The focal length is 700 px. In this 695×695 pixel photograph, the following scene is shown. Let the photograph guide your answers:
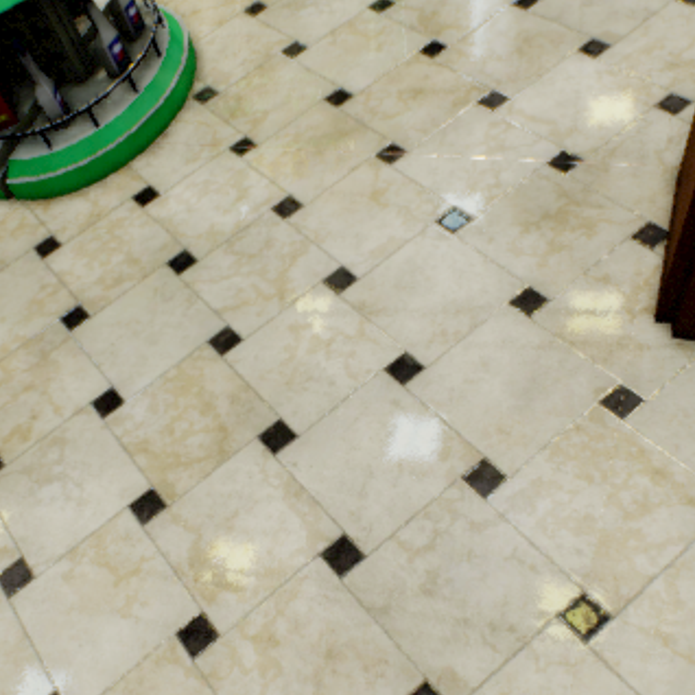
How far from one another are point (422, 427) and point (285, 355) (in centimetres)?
53

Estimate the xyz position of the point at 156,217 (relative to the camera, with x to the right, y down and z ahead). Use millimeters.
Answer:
(-758, -490, 2821)

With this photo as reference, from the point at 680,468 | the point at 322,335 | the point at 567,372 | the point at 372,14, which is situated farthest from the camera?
the point at 372,14

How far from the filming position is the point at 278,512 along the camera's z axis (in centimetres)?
195

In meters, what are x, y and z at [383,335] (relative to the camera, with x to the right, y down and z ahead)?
(0.11, -0.02, 2.27)

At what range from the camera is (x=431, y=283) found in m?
2.36

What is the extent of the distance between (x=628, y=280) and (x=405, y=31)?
1.63 meters

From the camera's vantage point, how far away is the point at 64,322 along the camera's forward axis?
257 centimetres

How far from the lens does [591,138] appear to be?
2625mm

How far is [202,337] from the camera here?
2.40 metres

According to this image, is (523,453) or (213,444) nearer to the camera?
(523,453)

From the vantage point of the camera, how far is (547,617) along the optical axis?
64.9 inches

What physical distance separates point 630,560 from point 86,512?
60.7 inches

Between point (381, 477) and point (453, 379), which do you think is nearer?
point (381, 477)

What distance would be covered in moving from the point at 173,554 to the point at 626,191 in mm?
1856

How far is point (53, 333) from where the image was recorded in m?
2.55

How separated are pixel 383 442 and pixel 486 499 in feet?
1.12

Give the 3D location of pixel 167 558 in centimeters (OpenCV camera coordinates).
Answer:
(-52, 61, 192)

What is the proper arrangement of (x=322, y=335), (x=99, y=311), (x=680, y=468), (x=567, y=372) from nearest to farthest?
(x=680, y=468) < (x=567, y=372) < (x=322, y=335) < (x=99, y=311)

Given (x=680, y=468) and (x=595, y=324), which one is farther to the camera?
(x=595, y=324)

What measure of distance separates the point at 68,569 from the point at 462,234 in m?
1.66

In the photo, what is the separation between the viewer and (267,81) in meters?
3.21

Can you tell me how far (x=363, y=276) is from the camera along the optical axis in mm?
2432
